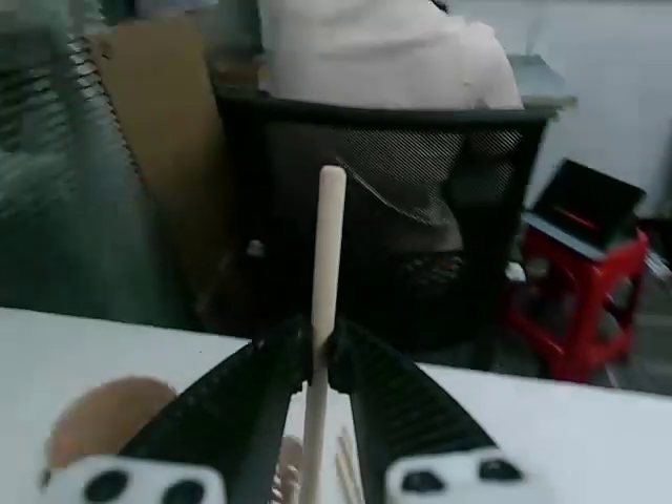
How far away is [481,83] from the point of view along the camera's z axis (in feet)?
2.469

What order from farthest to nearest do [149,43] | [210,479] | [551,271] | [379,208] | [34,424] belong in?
1. [551,271]
2. [149,43]
3. [379,208]
4. [34,424]
5. [210,479]

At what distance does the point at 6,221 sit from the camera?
2.829ft

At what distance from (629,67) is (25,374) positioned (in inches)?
76.12

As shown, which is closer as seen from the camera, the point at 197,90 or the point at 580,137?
the point at 197,90

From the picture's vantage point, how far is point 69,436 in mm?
280

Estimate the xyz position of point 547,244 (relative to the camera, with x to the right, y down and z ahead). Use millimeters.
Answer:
(538, -22, 1274)

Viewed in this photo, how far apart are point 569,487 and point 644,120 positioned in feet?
5.761

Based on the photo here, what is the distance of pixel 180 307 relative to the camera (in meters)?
1.285

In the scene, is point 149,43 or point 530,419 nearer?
point 530,419

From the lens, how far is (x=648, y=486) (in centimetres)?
42.8

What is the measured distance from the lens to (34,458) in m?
0.454

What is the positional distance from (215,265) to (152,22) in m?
0.626

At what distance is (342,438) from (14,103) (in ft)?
2.852

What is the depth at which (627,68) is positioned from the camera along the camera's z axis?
1.669 meters

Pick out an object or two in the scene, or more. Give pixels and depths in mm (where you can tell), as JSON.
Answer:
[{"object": "black mesh office chair", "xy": [441, 198]}, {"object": "red stool", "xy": [584, 278], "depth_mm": 1210}, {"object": "white counter", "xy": [96, 347], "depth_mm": 583}]

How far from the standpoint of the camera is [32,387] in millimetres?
527

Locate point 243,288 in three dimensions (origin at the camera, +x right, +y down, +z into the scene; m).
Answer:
(-0.320, 0.110, 1.456)
